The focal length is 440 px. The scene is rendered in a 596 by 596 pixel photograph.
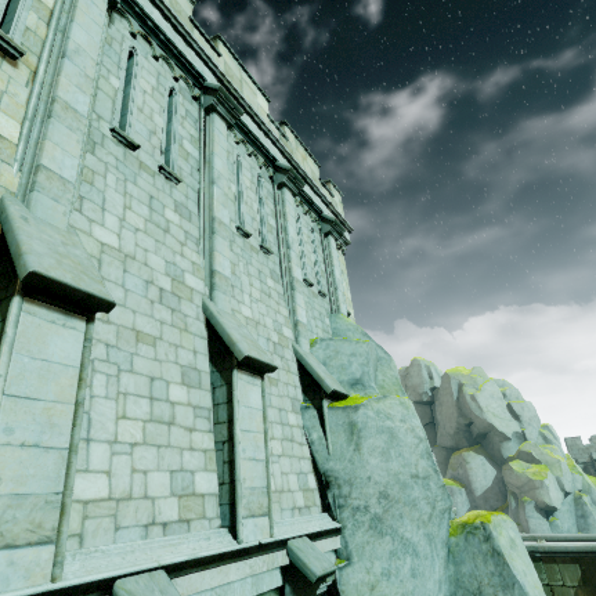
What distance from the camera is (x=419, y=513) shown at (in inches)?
353

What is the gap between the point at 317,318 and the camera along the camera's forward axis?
11899mm

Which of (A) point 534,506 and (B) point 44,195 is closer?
(B) point 44,195

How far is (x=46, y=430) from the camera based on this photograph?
3.66 m

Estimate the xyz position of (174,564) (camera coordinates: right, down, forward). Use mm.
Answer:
(-1255, 2635, 4613)

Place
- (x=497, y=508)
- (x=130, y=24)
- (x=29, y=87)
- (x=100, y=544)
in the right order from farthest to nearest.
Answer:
(x=497, y=508), (x=130, y=24), (x=29, y=87), (x=100, y=544)

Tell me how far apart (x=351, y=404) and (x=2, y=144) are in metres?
7.51

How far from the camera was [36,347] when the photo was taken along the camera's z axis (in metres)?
3.71

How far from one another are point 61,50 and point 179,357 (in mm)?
4491

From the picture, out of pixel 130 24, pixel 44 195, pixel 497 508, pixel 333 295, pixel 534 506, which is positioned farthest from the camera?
pixel 497 508

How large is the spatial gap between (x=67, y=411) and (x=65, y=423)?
0.34ft

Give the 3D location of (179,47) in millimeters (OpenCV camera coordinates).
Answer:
(-2397, -5037, 8223)

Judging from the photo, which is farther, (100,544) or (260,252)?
(260,252)

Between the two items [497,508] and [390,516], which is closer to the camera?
[390,516]

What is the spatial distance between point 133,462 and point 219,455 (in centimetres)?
154

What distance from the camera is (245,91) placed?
11.0 metres

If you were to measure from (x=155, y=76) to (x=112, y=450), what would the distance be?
21.3 feet

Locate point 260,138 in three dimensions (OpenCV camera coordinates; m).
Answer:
(-0.98, -4.10, 10.96)

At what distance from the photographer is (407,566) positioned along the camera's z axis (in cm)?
848

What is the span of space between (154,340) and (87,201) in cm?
202

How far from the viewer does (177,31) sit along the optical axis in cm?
834

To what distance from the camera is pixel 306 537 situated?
281 inches

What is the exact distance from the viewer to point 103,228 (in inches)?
216
